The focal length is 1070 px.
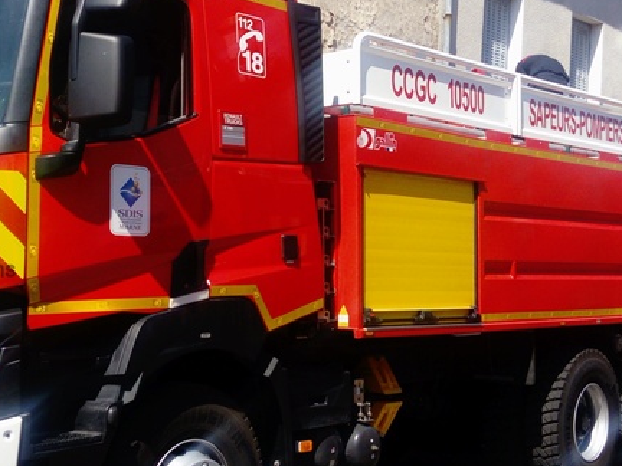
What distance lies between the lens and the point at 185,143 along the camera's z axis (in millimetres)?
4868

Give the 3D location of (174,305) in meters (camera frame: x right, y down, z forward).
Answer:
(-0.61, 0.33, 4.80)

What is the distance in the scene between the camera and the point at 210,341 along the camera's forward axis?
4.90 metres

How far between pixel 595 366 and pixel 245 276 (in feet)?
12.3

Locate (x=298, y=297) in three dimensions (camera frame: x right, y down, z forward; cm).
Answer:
(-6, 33, 546)

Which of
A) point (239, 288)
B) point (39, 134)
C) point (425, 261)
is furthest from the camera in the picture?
point (425, 261)

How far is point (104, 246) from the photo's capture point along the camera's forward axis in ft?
14.7

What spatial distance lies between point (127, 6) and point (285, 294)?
178 centimetres

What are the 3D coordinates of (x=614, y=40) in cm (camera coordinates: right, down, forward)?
(504, -321, 1815)

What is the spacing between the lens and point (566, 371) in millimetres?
7667

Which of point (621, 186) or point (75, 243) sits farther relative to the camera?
point (621, 186)

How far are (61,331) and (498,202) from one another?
3.32m

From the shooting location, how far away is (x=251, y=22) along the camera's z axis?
531 centimetres

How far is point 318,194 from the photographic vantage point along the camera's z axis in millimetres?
5733

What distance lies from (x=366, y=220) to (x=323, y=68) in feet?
3.02

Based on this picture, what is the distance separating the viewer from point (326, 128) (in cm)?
577

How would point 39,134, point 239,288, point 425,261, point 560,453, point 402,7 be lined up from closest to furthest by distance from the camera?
point 39,134
point 239,288
point 425,261
point 560,453
point 402,7

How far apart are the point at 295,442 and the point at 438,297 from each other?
4.39 feet

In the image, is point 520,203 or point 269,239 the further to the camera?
point 520,203

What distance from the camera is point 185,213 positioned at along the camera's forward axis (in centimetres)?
486

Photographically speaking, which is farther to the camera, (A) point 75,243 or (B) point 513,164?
(B) point 513,164

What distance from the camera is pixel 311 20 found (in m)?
5.71

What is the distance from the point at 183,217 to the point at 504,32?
39.0ft
